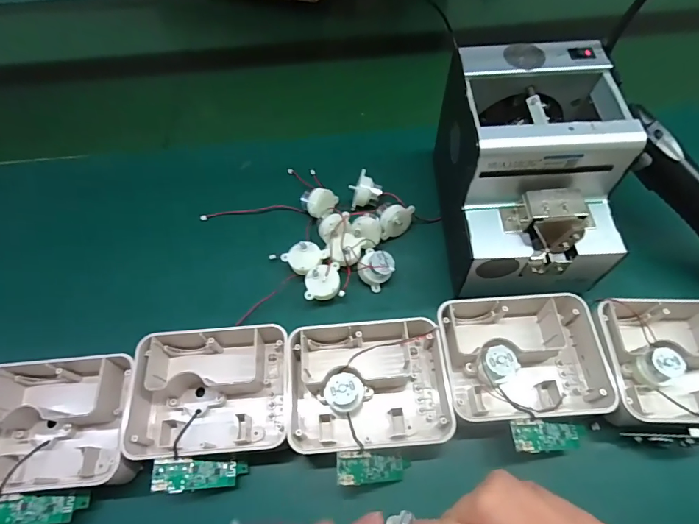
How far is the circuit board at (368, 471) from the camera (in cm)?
31.4
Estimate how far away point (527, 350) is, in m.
0.328
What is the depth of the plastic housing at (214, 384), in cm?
35.0
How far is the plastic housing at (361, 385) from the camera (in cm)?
34.6
